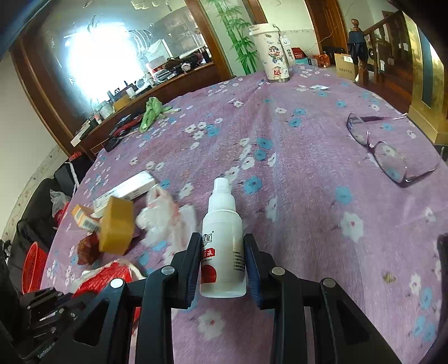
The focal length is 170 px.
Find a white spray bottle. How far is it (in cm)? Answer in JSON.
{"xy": [223, 271], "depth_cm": 9.6}
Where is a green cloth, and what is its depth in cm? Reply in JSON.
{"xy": [154, 107], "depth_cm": 51.4}
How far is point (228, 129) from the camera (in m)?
0.29
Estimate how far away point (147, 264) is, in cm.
16.8
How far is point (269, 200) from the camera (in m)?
0.17
